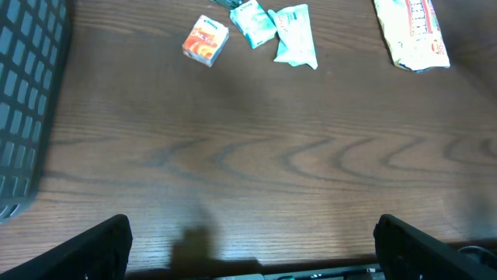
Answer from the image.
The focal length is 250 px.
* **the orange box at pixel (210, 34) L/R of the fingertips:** left
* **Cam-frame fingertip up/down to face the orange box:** up
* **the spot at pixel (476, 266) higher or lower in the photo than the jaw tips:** lower
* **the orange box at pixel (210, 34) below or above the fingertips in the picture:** above
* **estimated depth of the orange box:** 42.1 cm
